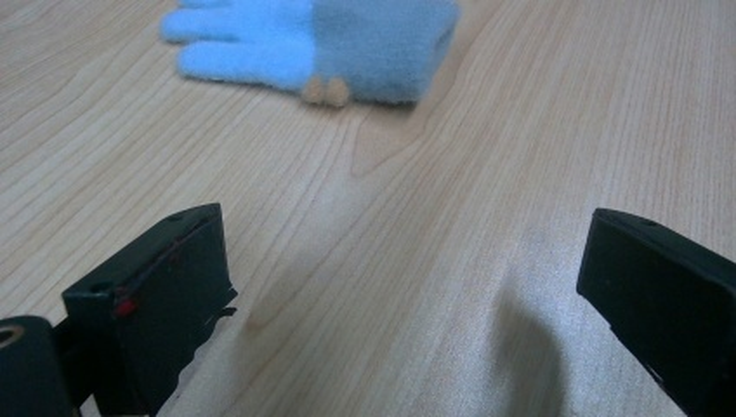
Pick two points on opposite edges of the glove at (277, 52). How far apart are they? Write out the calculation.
Real size: about 11.3 cm
Edge pixels: (179, 52), (445, 52)
Size in pixels = 445 - 179 = 266 px
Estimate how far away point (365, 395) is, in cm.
9.6
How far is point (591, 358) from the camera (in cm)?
10.1
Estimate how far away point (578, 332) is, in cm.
10.4
